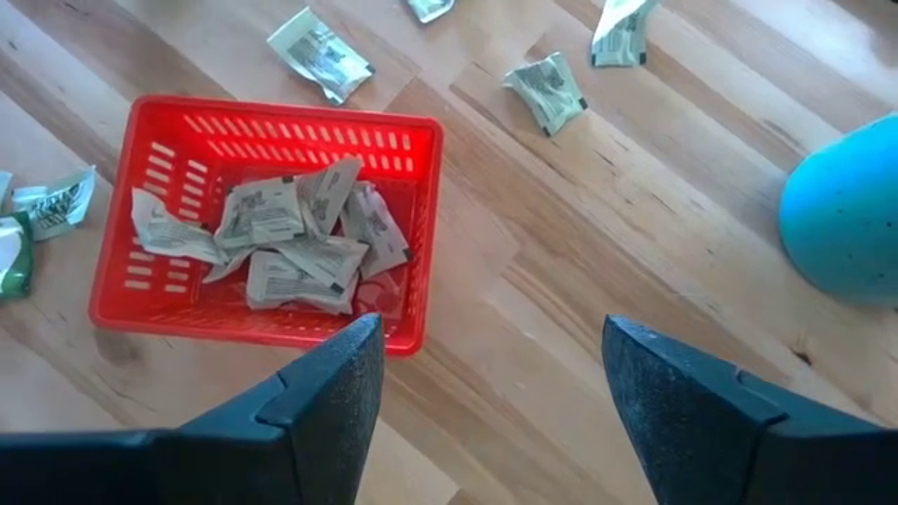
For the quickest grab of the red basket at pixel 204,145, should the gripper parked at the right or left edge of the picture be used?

left

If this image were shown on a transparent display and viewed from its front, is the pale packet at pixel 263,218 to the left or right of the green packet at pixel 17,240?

right

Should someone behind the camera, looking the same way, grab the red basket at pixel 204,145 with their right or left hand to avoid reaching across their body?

left

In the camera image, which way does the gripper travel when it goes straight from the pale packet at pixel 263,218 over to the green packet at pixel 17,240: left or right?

left

